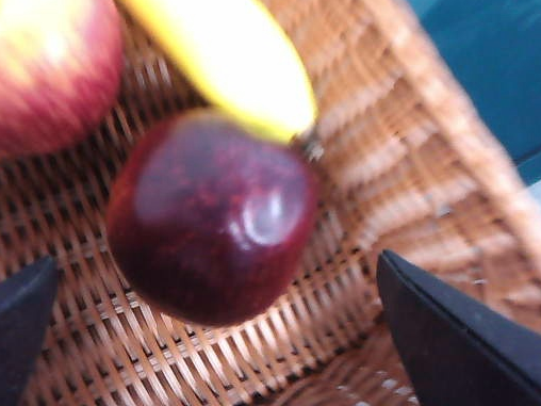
which is further from the gripper's fingertips, the wicker basket seen at 402,109 or the plum seen at 211,215? give the object's name.
Answer: The wicker basket.
Keeping the wicker basket seen at 402,109 where it is, which way must the yellow banana seen at 189,13 be moved to reach it, right or left?
Answer: Right.
If the camera-carrying gripper advances 10 cm, do the fingertips travel past the point even with the yellow banana seen at 189,13?
Answer: Yes.
Considering only the vertical axis of the image, is the plum seen at 211,215 down or up from the yellow banana seen at 189,13?
Answer: Down.
